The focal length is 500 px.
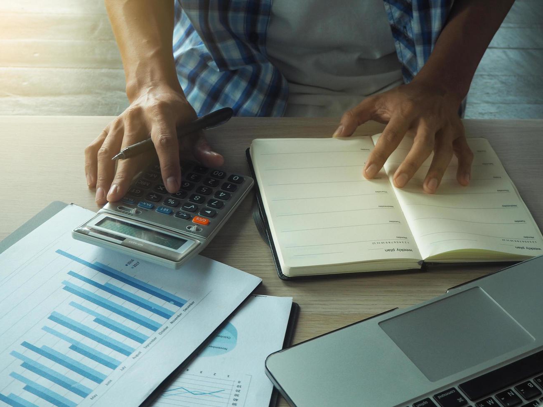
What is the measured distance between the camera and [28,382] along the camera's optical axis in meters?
0.41

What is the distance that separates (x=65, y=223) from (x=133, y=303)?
16 centimetres

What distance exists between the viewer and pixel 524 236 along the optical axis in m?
0.56

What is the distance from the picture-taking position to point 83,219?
58cm

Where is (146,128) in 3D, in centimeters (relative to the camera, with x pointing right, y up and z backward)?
(-17, 10, -68)

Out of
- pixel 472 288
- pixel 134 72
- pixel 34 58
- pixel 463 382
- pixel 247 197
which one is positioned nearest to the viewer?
pixel 463 382

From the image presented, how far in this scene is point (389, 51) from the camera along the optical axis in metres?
0.93

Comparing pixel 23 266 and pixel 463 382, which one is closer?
pixel 463 382

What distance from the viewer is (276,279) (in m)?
0.52

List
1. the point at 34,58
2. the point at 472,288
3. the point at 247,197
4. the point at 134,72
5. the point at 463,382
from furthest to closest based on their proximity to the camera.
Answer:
the point at 34,58, the point at 134,72, the point at 247,197, the point at 472,288, the point at 463,382

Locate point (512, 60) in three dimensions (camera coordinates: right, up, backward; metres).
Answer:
(1.10, 0.65, -2.27)

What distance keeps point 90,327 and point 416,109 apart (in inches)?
20.4

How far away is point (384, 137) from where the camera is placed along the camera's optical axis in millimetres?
663

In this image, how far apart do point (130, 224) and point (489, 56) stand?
7.28 ft

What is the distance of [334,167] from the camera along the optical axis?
2.13 feet

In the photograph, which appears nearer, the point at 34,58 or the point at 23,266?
the point at 23,266

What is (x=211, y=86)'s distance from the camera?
0.93 metres

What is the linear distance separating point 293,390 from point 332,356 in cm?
5

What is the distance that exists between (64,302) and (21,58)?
1925mm

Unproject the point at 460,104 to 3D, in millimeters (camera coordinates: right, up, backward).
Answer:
(336, 176, -889)

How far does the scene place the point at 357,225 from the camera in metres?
0.57

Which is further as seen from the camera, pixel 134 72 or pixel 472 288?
pixel 134 72

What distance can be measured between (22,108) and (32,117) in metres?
1.27
